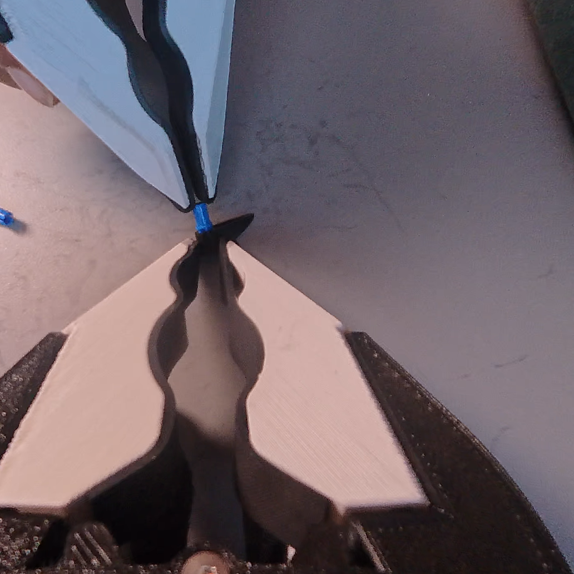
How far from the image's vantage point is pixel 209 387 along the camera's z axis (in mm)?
142

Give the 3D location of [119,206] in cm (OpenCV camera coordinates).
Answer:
(-6.1, -2.9, 15.3)

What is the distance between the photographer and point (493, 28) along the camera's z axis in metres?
0.187

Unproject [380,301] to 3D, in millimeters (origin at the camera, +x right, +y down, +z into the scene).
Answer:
(29, 5, 156)

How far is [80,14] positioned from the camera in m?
0.099

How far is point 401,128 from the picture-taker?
6.79 inches

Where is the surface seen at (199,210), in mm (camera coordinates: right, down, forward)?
(-31, -26, 150)

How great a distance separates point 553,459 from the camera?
149 millimetres

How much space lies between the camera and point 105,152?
158mm

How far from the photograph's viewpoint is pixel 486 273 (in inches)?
6.38

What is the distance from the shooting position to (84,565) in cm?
5.2

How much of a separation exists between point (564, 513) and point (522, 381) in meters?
0.039

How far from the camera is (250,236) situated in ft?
0.512
